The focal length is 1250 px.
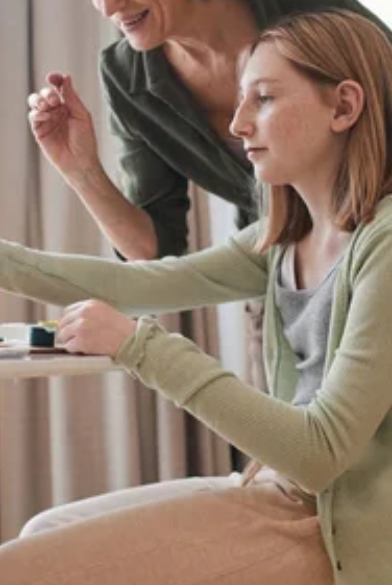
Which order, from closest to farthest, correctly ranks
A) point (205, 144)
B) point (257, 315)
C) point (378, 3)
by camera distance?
point (205, 144)
point (257, 315)
point (378, 3)

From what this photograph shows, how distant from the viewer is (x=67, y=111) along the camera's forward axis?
1.74 metres

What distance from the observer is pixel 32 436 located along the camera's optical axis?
2.68 metres

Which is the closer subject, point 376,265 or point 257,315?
point 376,265

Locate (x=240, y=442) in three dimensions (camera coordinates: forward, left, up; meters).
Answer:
(1.25, -0.04, -0.15)

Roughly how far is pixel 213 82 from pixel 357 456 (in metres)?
0.84

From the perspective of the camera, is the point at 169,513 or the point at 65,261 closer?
the point at 169,513

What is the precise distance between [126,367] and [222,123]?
32.4 inches

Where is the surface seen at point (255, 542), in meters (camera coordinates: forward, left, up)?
(1.31, -0.06, -0.26)

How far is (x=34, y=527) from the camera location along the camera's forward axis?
57.9 inches

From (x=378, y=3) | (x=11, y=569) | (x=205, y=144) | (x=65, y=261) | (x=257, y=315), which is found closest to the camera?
(x=11, y=569)

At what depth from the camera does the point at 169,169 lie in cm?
207

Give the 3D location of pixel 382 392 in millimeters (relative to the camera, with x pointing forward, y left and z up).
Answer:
(1265, -187, -100)

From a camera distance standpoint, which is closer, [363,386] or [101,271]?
[363,386]

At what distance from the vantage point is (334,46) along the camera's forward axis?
143 centimetres

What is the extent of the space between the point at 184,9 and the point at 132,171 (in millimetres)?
343

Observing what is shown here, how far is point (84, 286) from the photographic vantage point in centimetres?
159

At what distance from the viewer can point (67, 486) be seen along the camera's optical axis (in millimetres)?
2685

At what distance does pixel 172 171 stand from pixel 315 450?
2.99 ft

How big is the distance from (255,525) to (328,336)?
23 centimetres

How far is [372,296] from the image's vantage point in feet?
4.23

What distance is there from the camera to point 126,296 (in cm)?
160

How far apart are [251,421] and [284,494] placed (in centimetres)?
18
